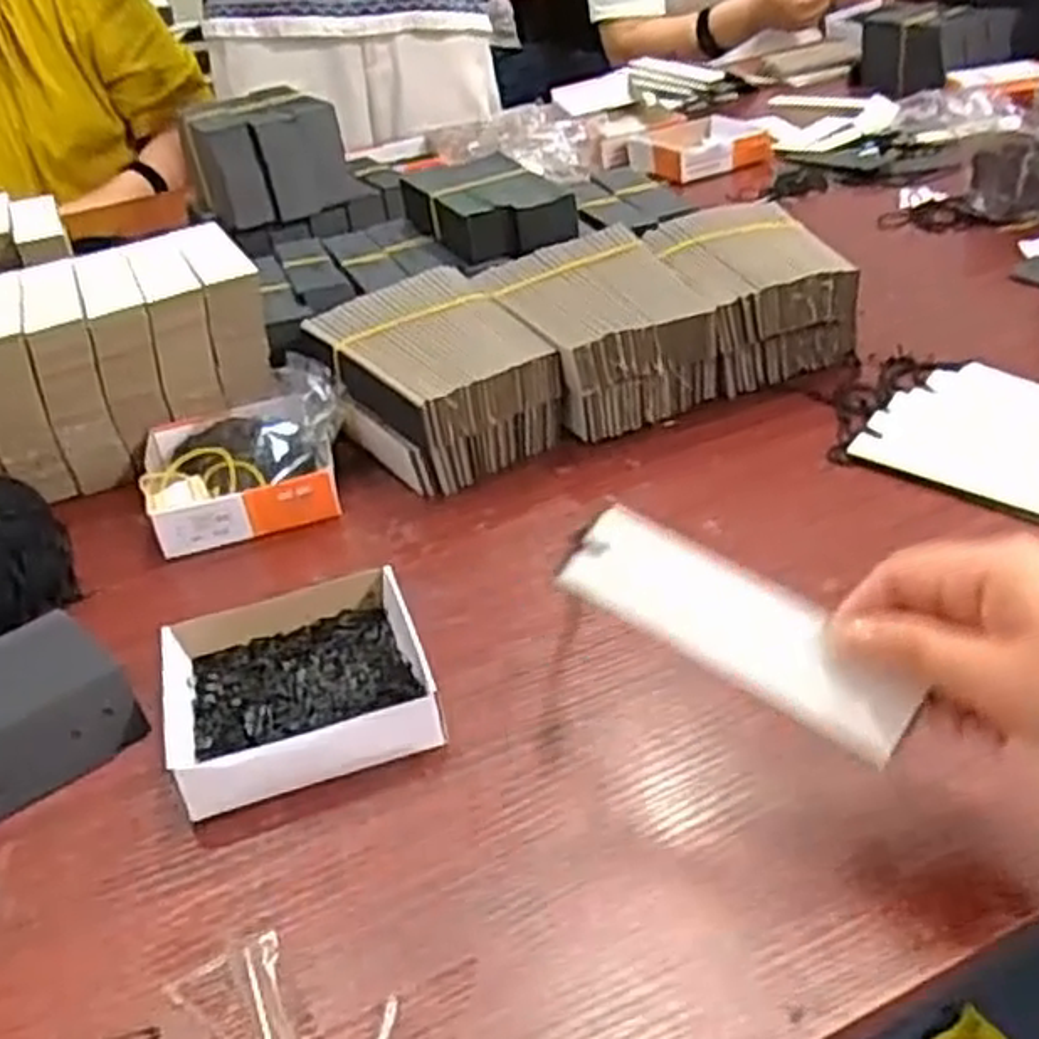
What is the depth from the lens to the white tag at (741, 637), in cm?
35.7
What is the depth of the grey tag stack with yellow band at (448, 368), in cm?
62.4
